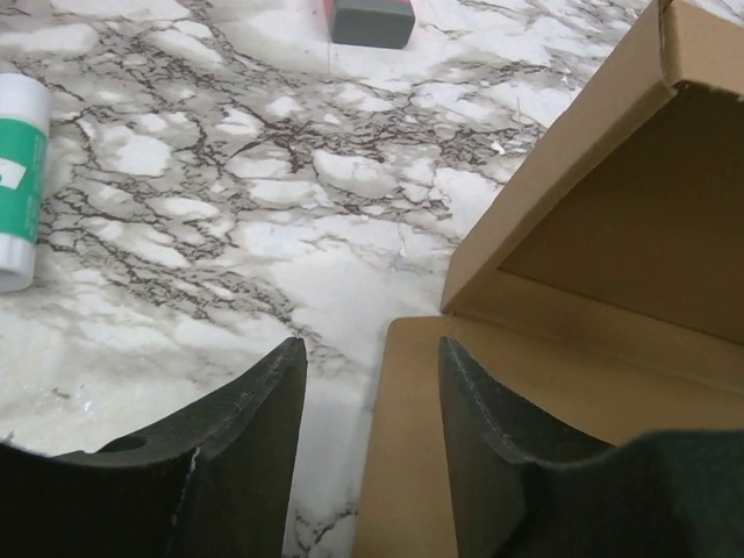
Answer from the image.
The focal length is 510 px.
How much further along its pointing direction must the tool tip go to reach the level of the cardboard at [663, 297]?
About 5 centimetres

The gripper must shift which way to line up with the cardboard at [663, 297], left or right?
Right

